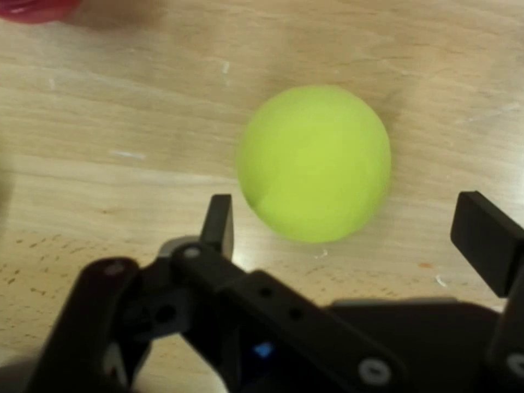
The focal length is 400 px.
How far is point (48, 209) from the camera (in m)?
0.208
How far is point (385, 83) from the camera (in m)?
0.173
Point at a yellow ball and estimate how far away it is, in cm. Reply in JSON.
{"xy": [314, 164], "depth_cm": 13.5}
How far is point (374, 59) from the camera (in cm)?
17.1
